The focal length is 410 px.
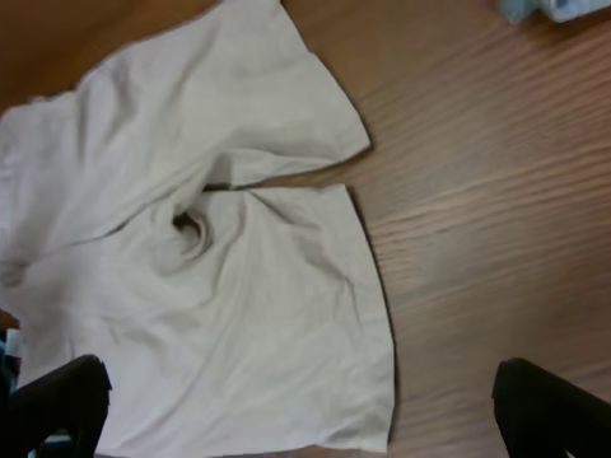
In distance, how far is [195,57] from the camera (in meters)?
0.48

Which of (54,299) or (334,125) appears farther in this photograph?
(54,299)

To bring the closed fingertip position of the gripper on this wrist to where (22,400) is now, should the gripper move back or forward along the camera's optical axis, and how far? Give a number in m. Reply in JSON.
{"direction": "back", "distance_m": 0.027}

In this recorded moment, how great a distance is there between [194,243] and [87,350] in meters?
0.22

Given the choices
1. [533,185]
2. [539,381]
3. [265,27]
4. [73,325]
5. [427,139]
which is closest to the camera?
[539,381]

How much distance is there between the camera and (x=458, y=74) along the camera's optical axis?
0.37 metres

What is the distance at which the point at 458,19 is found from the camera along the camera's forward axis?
1.211 ft

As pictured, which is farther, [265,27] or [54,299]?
[54,299]

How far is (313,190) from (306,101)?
93 mm

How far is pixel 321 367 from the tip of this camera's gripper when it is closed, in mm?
329

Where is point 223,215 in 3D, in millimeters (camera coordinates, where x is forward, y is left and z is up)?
(460, 92, 15)

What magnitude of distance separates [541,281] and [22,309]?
0.66 m

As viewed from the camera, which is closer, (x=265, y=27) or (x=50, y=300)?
(x=265, y=27)

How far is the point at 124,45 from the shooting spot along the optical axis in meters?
0.53

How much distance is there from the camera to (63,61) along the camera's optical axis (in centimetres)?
57.3

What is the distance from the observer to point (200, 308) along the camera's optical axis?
1.536 feet

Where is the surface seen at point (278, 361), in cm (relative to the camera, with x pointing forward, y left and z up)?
(42.8, 2.8, -13.8)

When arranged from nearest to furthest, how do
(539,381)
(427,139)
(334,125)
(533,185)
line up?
(539,381)
(533,185)
(427,139)
(334,125)

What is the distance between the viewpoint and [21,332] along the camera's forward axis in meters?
0.59

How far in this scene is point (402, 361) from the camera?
381mm

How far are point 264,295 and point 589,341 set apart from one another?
0.29 meters

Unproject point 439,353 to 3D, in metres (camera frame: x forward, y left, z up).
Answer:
(0.368, -0.119, -0.110)

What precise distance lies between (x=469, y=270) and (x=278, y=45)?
0.30 metres

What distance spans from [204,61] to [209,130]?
3.25 inches

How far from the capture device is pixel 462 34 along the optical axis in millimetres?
368

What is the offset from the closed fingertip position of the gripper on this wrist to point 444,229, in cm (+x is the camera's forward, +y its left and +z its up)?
(27.4, -12.5, 3.4)

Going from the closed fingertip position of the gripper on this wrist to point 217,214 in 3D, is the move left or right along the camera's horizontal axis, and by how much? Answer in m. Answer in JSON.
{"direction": "left", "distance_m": 0.098}
